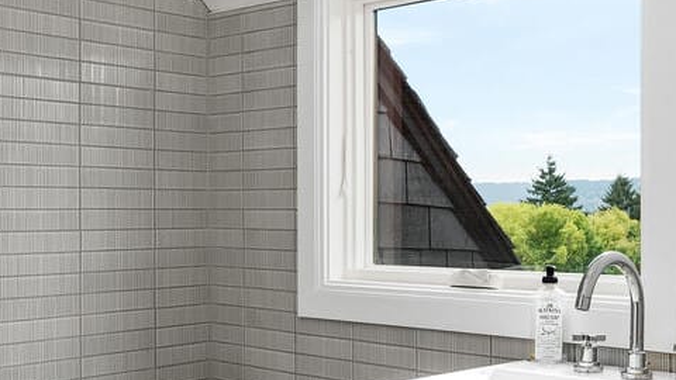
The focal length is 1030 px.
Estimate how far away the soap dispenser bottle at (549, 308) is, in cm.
203.9
